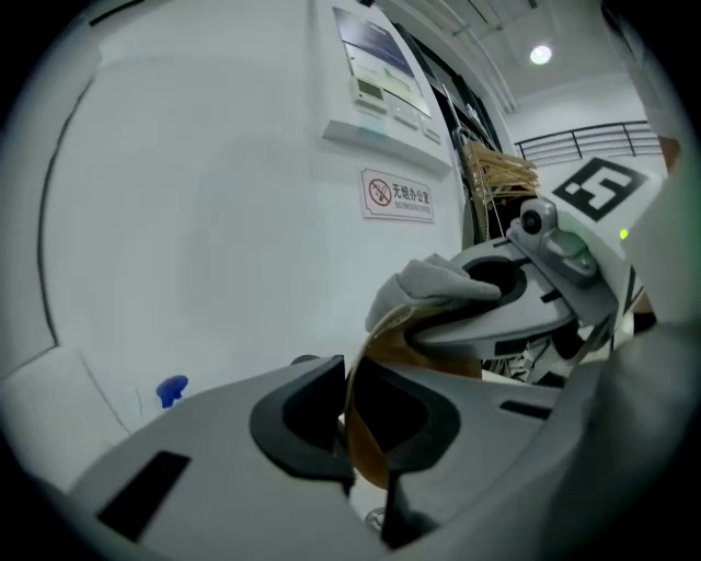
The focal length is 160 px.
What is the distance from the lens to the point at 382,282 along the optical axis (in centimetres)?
34.7

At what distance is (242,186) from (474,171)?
2.520 feet

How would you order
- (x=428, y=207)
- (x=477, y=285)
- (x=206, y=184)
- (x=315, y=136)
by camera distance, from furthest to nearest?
1. (x=428, y=207)
2. (x=315, y=136)
3. (x=206, y=184)
4. (x=477, y=285)

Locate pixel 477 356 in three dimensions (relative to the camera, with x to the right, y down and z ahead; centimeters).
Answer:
(8.0, 4.9, 8.2)

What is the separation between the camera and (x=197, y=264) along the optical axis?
190 mm

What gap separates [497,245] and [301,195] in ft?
0.927

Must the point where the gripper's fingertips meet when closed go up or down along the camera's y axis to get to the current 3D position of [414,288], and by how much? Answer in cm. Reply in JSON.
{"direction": "up", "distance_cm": 4.6}

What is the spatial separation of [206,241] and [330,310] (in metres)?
0.229

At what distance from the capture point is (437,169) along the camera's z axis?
42.9 cm

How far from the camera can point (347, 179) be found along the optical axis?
30.5 centimetres

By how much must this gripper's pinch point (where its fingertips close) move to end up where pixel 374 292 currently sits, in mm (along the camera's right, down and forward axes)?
(43, -26, 227)

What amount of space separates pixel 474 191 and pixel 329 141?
18.29 inches

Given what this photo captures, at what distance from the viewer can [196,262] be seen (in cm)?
18.8

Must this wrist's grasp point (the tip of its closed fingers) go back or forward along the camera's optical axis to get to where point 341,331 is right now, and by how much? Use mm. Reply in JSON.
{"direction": "forward", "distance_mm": 193}

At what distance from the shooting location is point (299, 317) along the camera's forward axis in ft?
0.875

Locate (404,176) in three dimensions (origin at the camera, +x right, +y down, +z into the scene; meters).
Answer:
(0.145, -0.266, 0.382)

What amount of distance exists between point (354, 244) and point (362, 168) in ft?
0.578

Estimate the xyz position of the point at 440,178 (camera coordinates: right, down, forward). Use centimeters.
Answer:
(30.1, -33.1, 45.4)

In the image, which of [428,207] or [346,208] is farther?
[428,207]

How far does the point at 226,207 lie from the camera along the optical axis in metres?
0.205

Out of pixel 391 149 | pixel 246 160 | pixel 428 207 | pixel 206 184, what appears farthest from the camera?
pixel 428 207

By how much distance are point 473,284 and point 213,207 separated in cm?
31.7

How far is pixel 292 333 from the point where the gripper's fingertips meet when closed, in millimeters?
186

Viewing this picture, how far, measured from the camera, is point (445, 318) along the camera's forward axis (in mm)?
96

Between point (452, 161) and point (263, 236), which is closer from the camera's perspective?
point (263, 236)

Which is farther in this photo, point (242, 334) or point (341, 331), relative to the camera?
point (341, 331)

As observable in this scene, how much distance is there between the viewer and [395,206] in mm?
367
